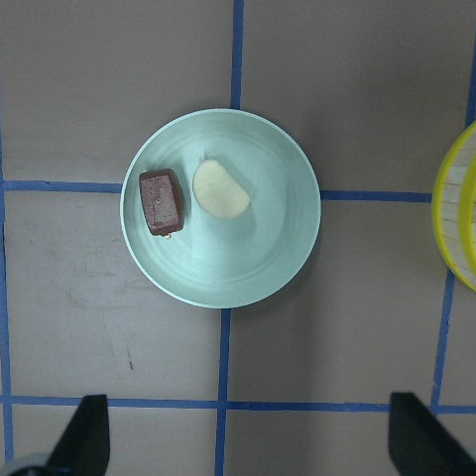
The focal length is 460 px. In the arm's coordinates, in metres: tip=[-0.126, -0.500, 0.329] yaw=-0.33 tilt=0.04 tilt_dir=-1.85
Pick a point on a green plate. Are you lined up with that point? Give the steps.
Green plate: at (217, 263)
Spot straight below the gripper: (221, 247)
Error right in the picture ≈ -0.004 m
Error up in the picture ≈ -0.017 m
Picture right, in the arm's axes = (cos(yaw), sin(yaw)) = (cos(-0.33), sin(-0.33)) = (0.946, -0.324)
Picture up, in the arm's axes = (-sin(yaw), cos(yaw)) = (0.324, 0.946)
Move = error right × picture right + error up × picture up = -0.004 × (0.946, -0.324) + (-0.017) × (0.324, 0.946) = (-0.009, -0.015) m
Goal = tip + move = (-0.126, -0.500) + (-0.009, -0.015) = (-0.135, -0.515) m
Length of the move = √((-0.009)² + (-0.015)²) = 0.017 m
Lined up (within 0.02 m)? 0.017 < 0.02, so yes
